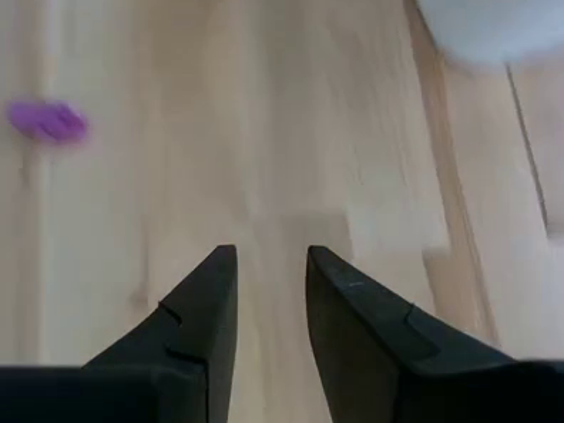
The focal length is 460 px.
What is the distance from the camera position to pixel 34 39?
207mm

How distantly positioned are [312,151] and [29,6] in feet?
0.505

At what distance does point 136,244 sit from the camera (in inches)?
7.65

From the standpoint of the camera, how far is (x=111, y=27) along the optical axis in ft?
0.698

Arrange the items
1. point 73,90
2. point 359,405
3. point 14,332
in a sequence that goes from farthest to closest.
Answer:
point 73,90 → point 14,332 → point 359,405

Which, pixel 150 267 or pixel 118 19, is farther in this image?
pixel 118 19

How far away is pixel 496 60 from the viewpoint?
22.9 cm

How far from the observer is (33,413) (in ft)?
0.109

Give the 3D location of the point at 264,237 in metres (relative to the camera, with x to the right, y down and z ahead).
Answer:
(-0.008, 0.011, 0.201)

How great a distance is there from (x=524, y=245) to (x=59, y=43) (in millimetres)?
230

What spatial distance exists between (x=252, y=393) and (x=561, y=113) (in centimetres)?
18.9

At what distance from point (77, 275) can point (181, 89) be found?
0.095 m

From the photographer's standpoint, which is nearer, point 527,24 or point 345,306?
point 345,306

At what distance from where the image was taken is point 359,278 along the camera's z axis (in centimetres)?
9.0

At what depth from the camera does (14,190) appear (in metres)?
0.193

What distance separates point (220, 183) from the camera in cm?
20.3

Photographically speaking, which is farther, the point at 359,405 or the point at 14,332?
the point at 14,332

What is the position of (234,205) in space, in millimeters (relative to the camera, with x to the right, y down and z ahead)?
(-21, -3, 202)

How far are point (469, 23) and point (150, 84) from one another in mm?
142

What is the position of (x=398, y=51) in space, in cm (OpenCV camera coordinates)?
(5.5, -7.6, 22.5)

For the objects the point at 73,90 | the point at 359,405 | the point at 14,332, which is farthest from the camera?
the point at 73,90

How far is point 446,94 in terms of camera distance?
0.223 metres

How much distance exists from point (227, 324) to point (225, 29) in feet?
0.581
